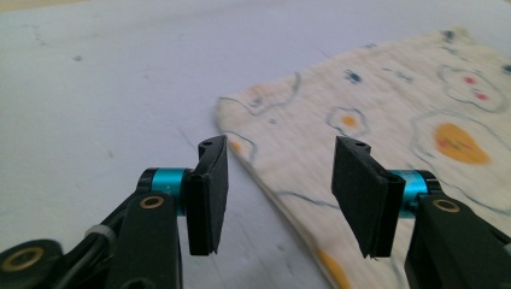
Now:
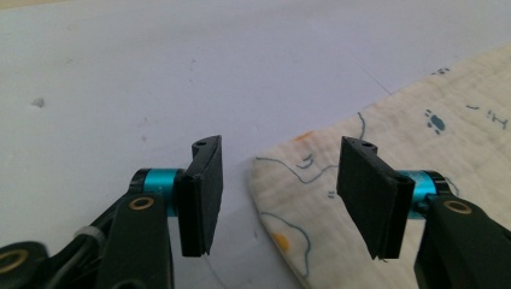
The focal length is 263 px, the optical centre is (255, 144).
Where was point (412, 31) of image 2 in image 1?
[351, 20]
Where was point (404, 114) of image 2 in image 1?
[331, 73]
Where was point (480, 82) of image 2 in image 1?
[398, 54]
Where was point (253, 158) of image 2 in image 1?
[215, 96]
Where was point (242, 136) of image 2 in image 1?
[209, 84]
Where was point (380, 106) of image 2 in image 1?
[314, 68]
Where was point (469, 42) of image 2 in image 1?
[396, 28]
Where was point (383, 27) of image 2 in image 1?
[328, 17]
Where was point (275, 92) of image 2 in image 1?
[236, 58]
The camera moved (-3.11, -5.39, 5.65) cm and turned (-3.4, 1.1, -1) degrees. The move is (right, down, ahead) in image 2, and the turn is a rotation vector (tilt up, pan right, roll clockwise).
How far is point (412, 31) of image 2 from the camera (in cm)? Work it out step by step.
In image 1: (351, 20)
Lens distortion: small
With the camera's turn undone = (351, 20) rotated by (3.4, -1.1, 1) degrees = (350, 3)
Shift in x = 350 - 412 = -62 px
Pixels from centre = 350 - 255 = 95 px
Depth = (focal length * move right - pixels from centre * move ahead) / shift = (263 * (-3.11) - 95 * 5.65) / (-62) = (-817.93 - 536.75) / (-62) = -1354.68 / (-62) = 21.8 cm
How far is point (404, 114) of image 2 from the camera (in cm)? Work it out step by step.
In image 1: (331, 73)
Lens distortion: small
With the camera's turn undone = (331, 73) rotated by (3.4, -1.1, 1) degrees = (328, 58)
Shift in x = 328 - 404 = -76 px
Pixels from centre = 328 - 255 = 73 px
Depth = (focal length * move right - pixels from centre * move ahead) / shift = (263 * (-3.11) - 73 * 5.65) / (-76) = (-817.93 - 412.45) / (-76) = -1230.38 / (-76) = 16.2 cm
